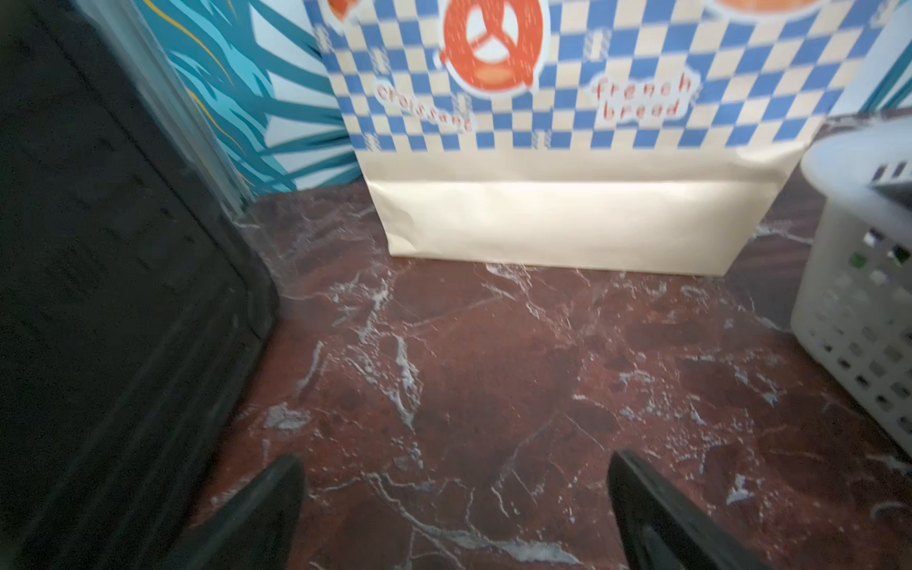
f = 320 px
Input: Is the end effector offset to the left relative to the bag located at <574, 133>? Yes or no?
Output: yes
Input: Would a 240 mm advance of the gripper push its fingertips past the spot where they're even with the bag located at <574, 133>? Yes or no?
Output: yes
Input: Looking at the frame, which way is the red logo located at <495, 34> from the bag located at <574, 133>, up or down?
Output: up
